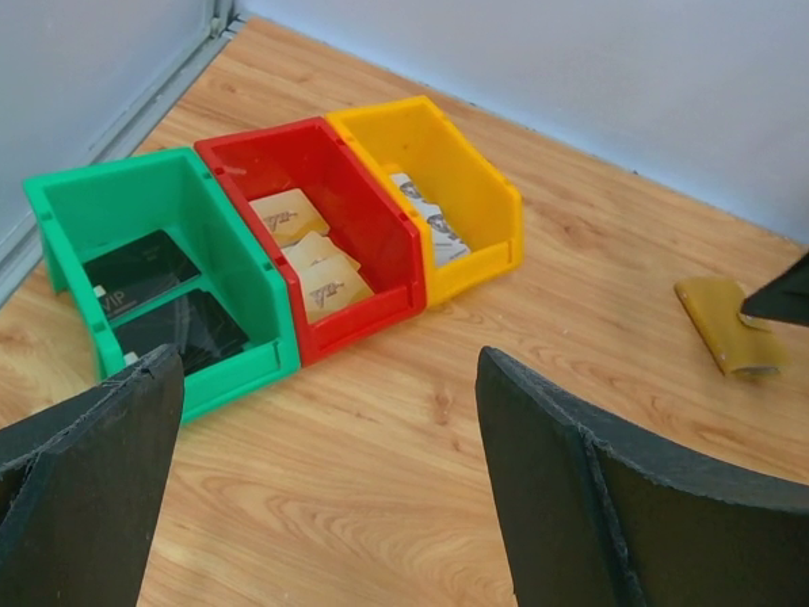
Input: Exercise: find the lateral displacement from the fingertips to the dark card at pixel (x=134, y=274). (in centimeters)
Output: Best guess: 15 cm left.
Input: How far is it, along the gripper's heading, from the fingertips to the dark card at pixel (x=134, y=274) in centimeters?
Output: 21 cm along the approach axis.
